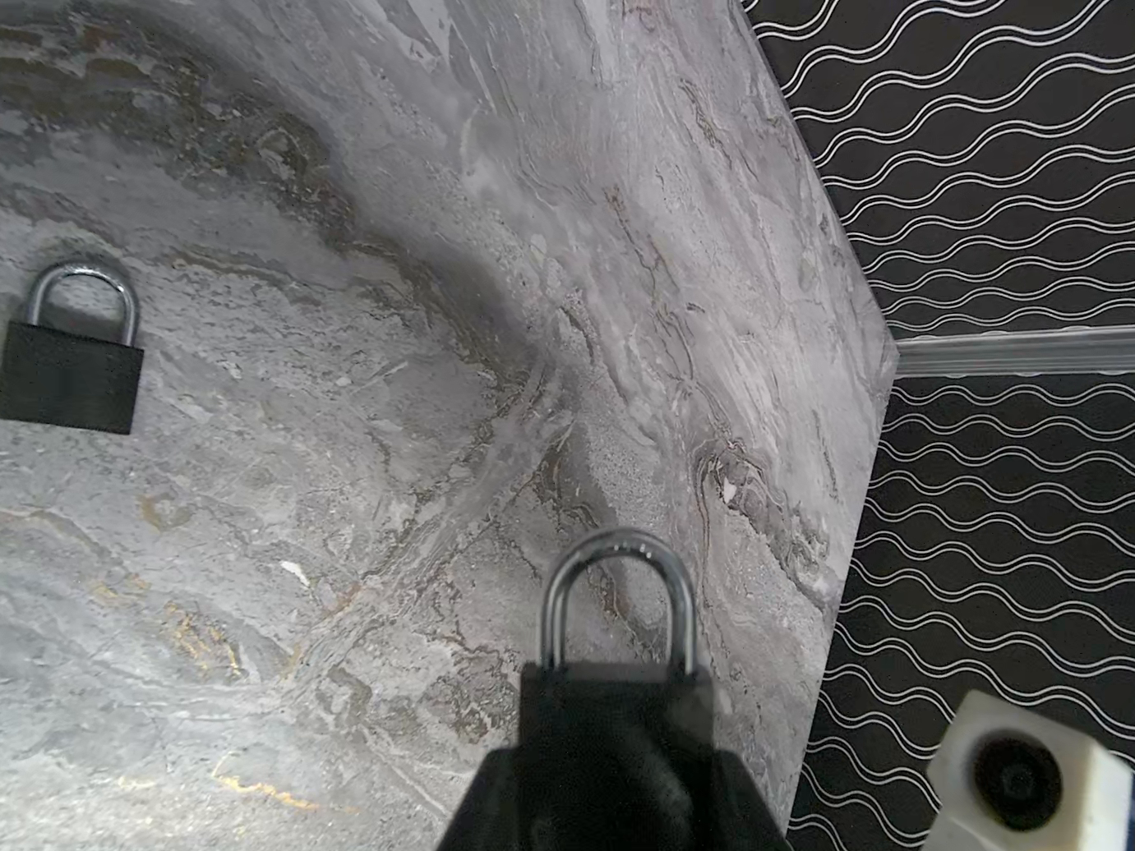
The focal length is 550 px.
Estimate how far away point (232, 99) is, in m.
0.206
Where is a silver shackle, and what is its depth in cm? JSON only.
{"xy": [75, 269], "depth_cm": 17.7}
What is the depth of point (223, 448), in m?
0.213
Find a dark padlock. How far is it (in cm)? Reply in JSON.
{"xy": [69, 378], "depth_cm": 17.4}
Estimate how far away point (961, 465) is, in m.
0.691
